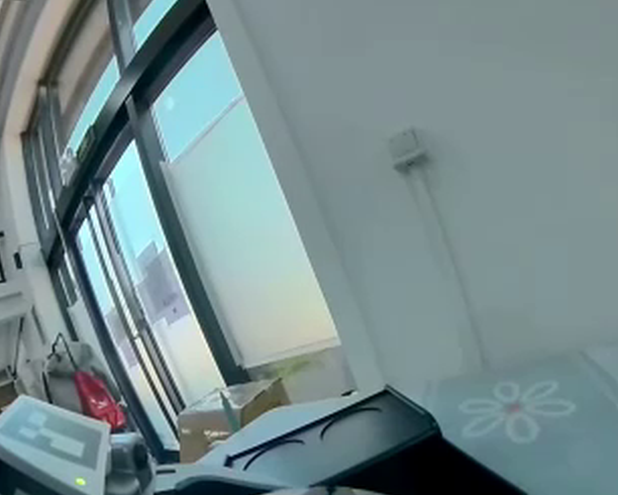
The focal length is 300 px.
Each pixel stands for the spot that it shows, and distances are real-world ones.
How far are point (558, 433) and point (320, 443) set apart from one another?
0.27m

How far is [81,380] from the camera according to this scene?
2011 mm

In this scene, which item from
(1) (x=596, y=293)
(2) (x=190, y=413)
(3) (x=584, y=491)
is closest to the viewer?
(3) (x=584, y=491)

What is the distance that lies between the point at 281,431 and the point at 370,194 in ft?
2.00

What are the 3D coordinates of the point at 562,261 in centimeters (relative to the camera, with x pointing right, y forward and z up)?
(55.7, 56.1, 0.4)

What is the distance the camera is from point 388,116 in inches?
30.23

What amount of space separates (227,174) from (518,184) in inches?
48.40

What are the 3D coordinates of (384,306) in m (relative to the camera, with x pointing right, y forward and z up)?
(0.203, 0.795, -0.152)

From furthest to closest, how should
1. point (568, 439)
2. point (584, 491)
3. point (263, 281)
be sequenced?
point (263, 281)
point (568, 439)
point (584, 491)

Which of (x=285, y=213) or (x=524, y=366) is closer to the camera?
(x=524, y=366)

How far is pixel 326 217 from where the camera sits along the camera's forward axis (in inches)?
34.40

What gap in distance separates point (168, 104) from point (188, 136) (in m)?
0.31

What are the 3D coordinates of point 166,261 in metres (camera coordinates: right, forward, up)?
(-0.843, 1.778, -0.053)

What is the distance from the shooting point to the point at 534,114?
589 millimetres

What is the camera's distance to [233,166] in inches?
57.78

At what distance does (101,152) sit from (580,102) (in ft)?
8.23

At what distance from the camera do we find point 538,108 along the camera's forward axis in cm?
58.4

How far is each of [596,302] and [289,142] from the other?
0.88 m

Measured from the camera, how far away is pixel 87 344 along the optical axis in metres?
2.35

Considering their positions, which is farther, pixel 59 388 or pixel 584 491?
pixel 59 388

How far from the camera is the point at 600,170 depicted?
20.29 inches

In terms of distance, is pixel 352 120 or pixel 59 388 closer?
pixel 352 120

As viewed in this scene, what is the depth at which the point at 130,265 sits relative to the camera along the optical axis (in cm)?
202.8
